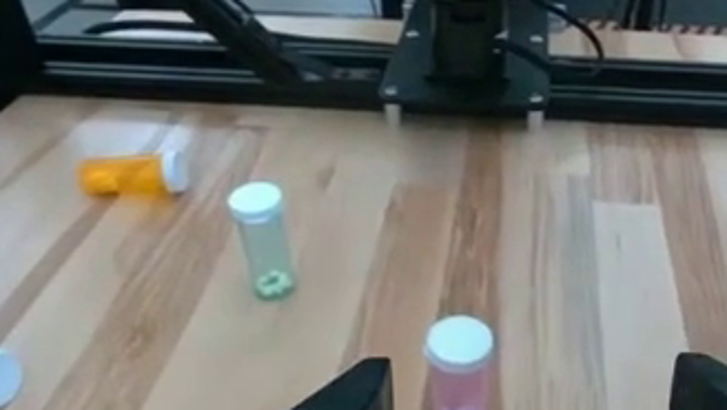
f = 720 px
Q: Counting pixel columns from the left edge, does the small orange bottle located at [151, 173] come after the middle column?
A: no
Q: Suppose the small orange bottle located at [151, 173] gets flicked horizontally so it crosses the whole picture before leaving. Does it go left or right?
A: right
